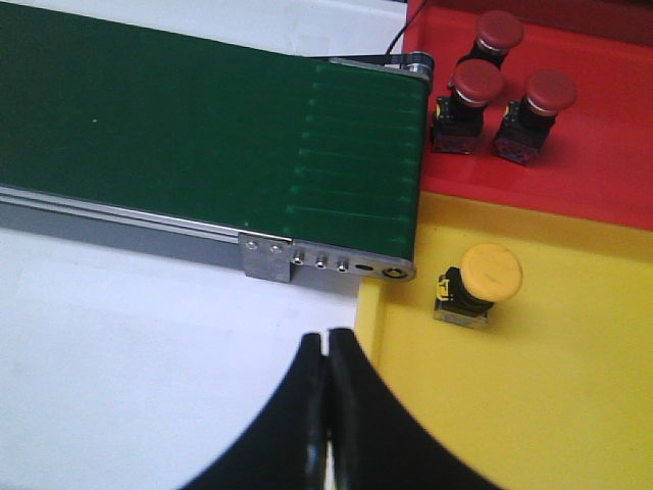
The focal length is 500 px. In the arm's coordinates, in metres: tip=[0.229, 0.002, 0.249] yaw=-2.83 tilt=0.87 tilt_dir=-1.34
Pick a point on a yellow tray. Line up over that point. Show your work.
Yellow tray: pixel (571, 389)
Where the gripper would land: (304, 462)
Error right in the image ≈ 0.185 m
Error up in the image ≈ 0.045 m
Image right, in the arm's axes = (cos(yaw), sin(yaw)) = (cos(-2.83), sin(-2.83)) = (-0.952, -0.307)
Image up, in the arm's axes = (-sin(yaw), cos(yaw)) = (0.307, -0.952)
Move = error right × image right + error up × image up = 0.185 × (-0.952, -0.307) + 0.045 × (0.307, -0.952) = (-0.162, -0.100) m
Goal = tip + move = (0.229, 0.002) + (-0.162, -0.100) = (0.067, -0.098) m
Distance to move = √((-0.162)² + (-0.100)²) = 0.190 m
Lined up to begin with (within 0.02 m)? 0.190 ≥ 0.02, so no
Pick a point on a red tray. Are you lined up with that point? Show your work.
Red tray: pixel (593, 174)
Where the gripper would land: (304, 462)
Error right in the image ≈ 0.246 m
Error up in the image ≈ 0.222 m
Image right, in the arm's axes = (cos(yaw), sin(yaw)) = (cos(-2.83), sin(-2.83)) = (-0.952, -0.307)
Image up, in the arm's axes = (-sin(yaw), cos(yaw)) = (0.307, -0.952)
Move = error right × image right + error up × image up = 0.246 × (-0.952, -0.307) + 0.222 × (0.307, -0.952) = (-0.166, -0.287) m
Goal = tip + move = (0.229, 0.002) + (-0.166, -0.287) = (0.063, -0.285) m
Distance to move = √((-0.166)² + (-0.287)²) = 0.332 m
Lined up (within 0.02 m)? 0.332 ≥ 0.02, so no
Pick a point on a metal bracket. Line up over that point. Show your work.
Metal bracket: pixel (267, 256)
Where the gripper would land: (304, 462)
Error right in the image ≈ -0.026 m
Error up in the image ≈ 0.120 m
Image right, in the arm's axes = (cos(yaw), sin(yaw)) = (cos(-2.83), sin(-2.83)) = (-0.952, -0.307)
Image up, in the arm's axes = (-sin(yaw), cos(yaw)) = (0.307, -0.952)
Move = error right × image right + error up × image up = -0.026 × (-0.952, -0.307) + 0.120 × (0.307, -0.952) = (0.062, -0.106) m
Goal = tip + move = (0.229, 0.002) + (0.062, -0.106) = (0.291, -0.104) m
Distance to move = √(0.062² + (-0.106)²) = 0.123 m
Lined up to begin with (within 0.02 m)? 0.123 ≥ 0.02, so no
